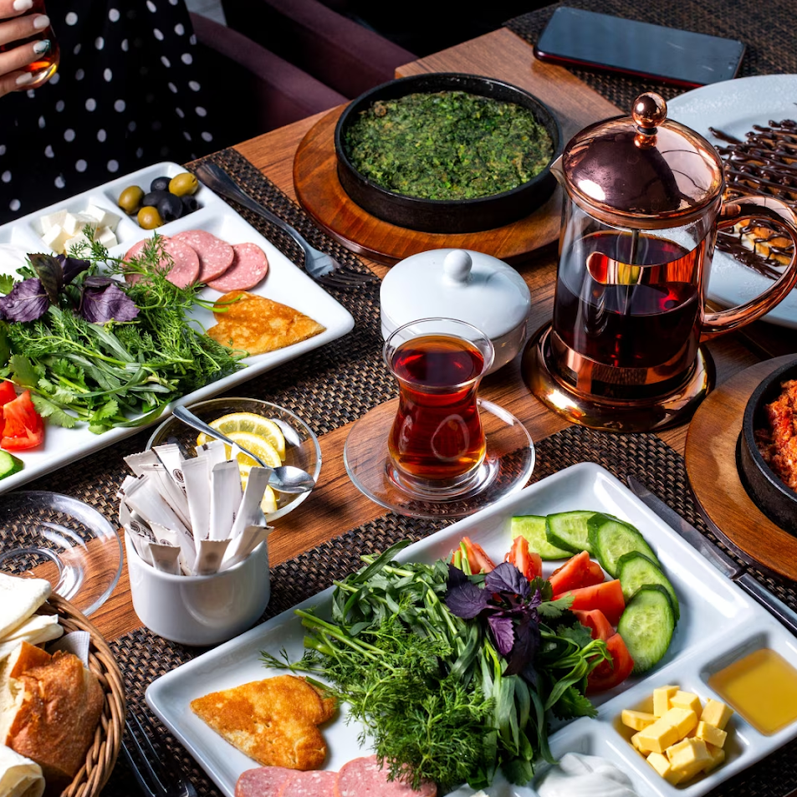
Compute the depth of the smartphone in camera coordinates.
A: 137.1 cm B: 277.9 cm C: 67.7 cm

A

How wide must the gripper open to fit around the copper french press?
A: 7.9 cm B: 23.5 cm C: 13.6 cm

C

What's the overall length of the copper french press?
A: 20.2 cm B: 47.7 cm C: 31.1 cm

A

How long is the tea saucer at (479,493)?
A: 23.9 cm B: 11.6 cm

B

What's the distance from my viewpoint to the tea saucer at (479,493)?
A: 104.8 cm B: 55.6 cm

A

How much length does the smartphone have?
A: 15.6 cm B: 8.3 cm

A

